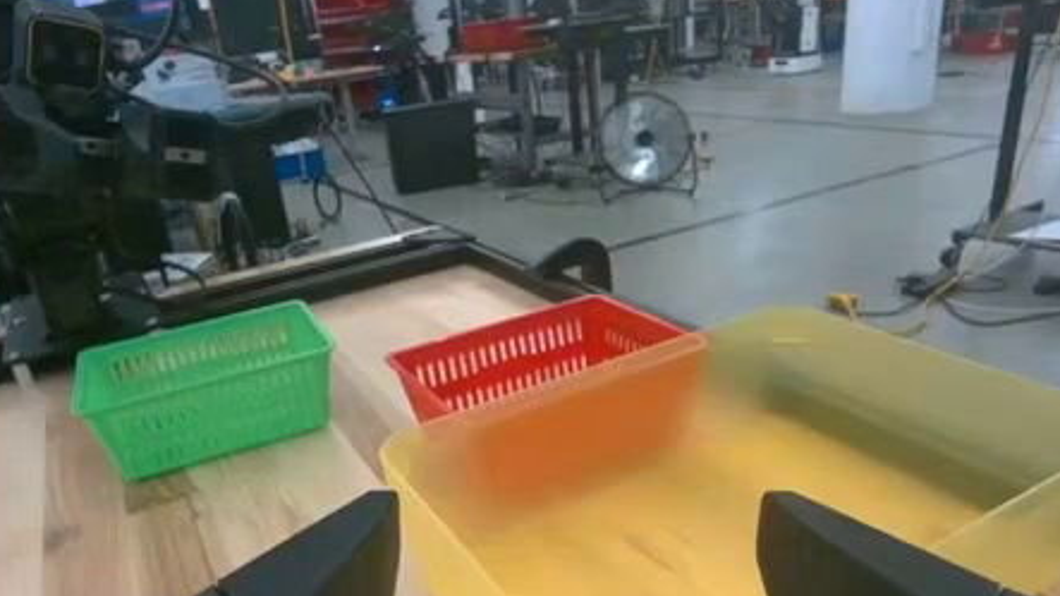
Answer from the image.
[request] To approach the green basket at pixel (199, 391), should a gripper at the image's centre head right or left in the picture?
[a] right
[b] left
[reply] [b] left
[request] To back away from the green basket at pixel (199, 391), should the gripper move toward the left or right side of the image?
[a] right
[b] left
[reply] [a] right
